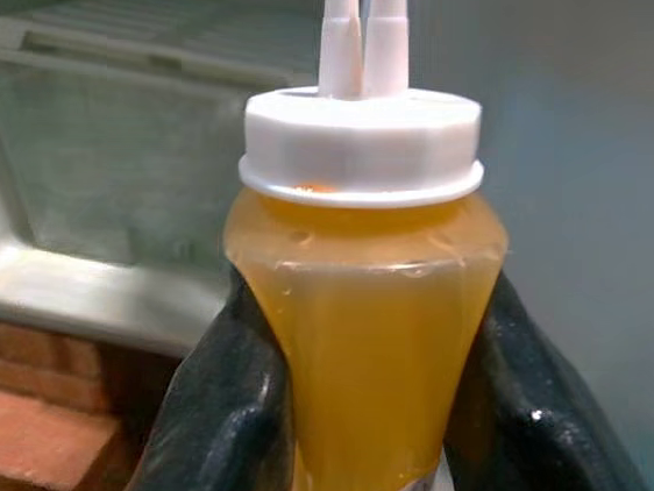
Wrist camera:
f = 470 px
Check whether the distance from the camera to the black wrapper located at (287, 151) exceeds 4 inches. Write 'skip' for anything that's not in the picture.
skip
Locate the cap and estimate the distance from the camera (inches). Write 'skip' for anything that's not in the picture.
(361, 148), 2.2 inches
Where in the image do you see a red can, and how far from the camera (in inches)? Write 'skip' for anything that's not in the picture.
skip
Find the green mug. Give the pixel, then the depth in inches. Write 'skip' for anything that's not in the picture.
skip
